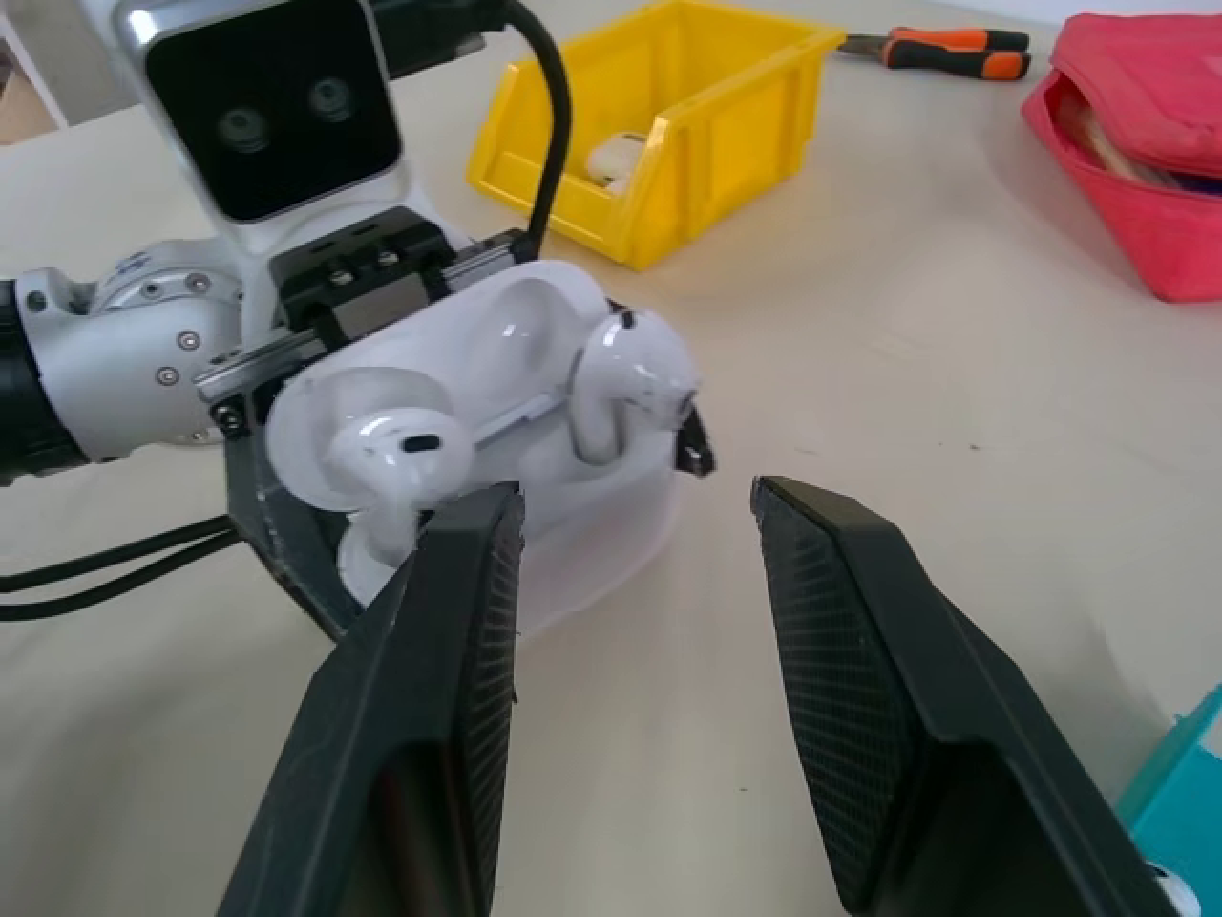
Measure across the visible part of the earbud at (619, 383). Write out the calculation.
True size ≈ 2.1 cm
Edge pixels: (570, 408), (687, 351)
Size in pixels = √((687 − 570)² + (408 − 351)²) = 130 px
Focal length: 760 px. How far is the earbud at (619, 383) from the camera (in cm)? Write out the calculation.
Depth = focal length × true size / size in pixels = 760 × 2.1 / 130 = 12.3 cm
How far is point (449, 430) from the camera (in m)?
0.116
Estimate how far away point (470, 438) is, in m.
0.119
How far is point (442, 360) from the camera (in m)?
0.120
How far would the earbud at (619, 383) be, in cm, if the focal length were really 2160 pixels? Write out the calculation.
Depth = focal length × true size / size in pixels = 2160 × 2.1 / 130 = 34.9 cm
